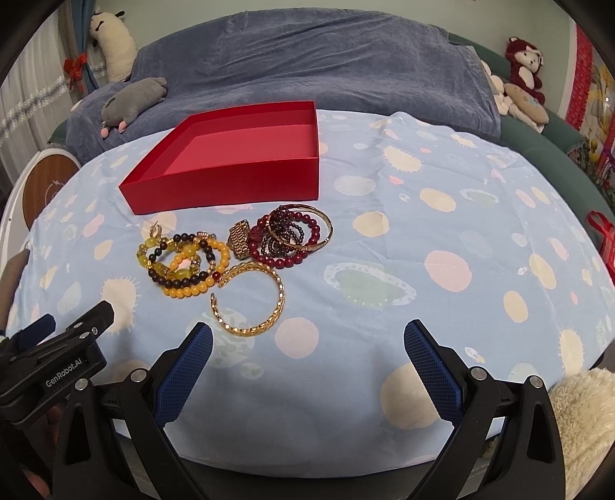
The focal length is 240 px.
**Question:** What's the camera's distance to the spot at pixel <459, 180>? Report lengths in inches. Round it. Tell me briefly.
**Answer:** 11 in.

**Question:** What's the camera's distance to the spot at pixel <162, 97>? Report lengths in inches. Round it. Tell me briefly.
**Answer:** 37 in.

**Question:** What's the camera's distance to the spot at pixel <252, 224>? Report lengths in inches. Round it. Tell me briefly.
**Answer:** 9 in.

